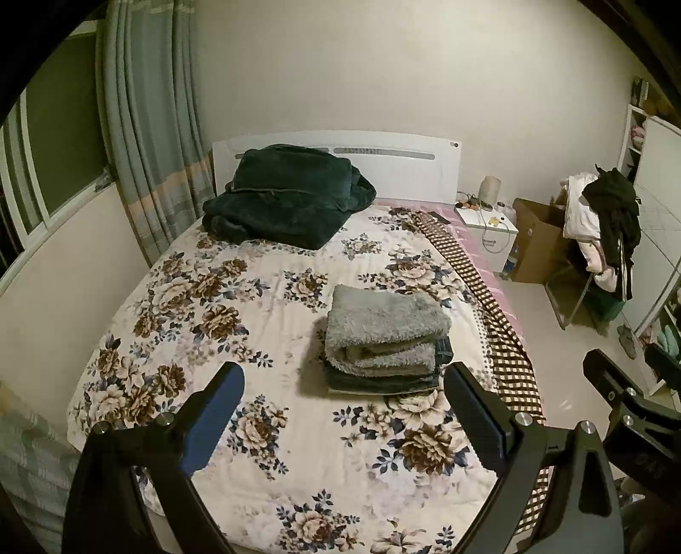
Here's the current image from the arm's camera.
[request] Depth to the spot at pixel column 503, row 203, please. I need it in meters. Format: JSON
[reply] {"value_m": 1.744}
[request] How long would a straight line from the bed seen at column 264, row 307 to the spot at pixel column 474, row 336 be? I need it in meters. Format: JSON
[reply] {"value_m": 0.748}
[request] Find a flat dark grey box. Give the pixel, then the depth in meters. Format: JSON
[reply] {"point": null, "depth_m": null}
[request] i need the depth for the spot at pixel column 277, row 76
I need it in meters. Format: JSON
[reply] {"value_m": 1.282}
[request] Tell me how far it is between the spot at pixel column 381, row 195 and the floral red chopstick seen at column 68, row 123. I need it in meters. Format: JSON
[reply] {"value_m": null}
